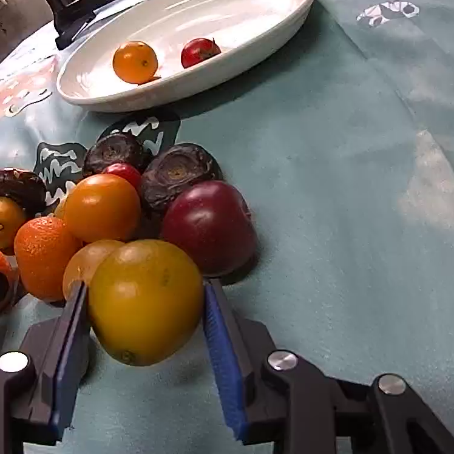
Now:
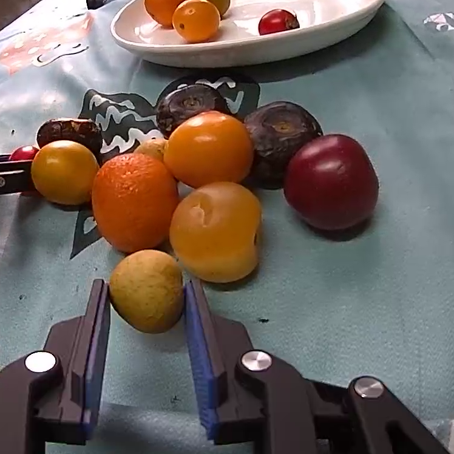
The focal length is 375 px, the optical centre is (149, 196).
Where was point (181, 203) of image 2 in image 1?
[70, 262]
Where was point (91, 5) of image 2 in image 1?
[59, 45]
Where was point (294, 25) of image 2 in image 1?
[214, 52]
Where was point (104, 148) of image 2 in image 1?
[49, 200]
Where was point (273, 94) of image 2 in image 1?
[187, 132]
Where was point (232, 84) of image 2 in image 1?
[155, 125]
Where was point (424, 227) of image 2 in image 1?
[313, 265]
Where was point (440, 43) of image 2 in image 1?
[373, 39]
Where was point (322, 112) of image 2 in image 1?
[230, 145]
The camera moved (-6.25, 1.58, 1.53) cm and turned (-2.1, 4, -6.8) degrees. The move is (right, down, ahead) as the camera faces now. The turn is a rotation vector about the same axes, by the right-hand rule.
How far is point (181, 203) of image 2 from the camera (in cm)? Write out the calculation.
Match in image 1: (70, 262)
Lens distortion: small
With the camera's turn undone = (70, 262) rotated by (2.1, -4, 6.8) degrees = (36, 238)
Shift in x = 36 - 181 = -145 px
Pixels from centre = 36 - 149 = -113 px
Depth = (focal length * move right - pixels from centre * move ahead) / shift = (375 * (-6.25) - (-113) * 1.53) / (-145) = (-2343.75 - (-172.89)) / (-145) = -2170.86 / (-145) = 15.0 cm
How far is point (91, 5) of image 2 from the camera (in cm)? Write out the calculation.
Match in image 1: (59, 45)
Lens distortion: too large to triangulate
Depth by eye ~ 54.0 cm
